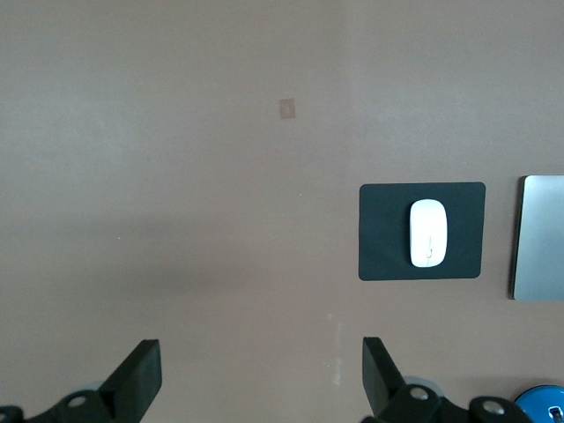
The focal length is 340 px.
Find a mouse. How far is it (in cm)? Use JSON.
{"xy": [427, 215], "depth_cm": 54.3}
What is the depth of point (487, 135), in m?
0.538
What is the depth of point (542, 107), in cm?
53.2
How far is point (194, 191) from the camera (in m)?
0.551
